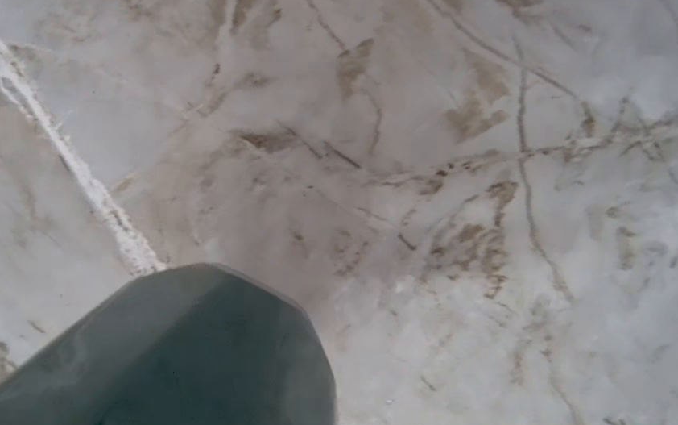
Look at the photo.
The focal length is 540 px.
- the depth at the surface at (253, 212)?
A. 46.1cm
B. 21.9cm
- B
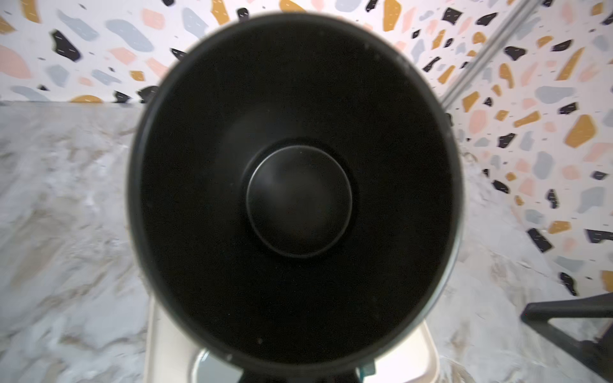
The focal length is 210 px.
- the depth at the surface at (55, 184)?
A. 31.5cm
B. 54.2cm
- A
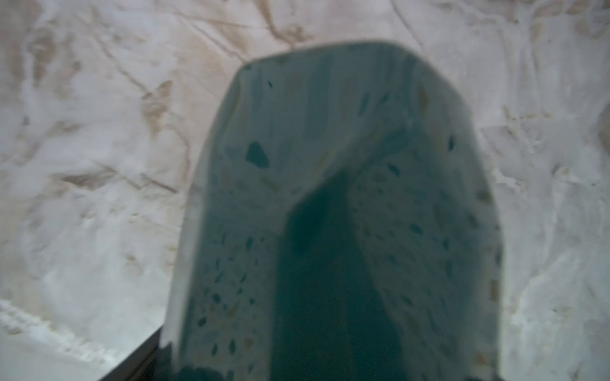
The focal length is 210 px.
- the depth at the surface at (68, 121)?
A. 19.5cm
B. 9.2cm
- B
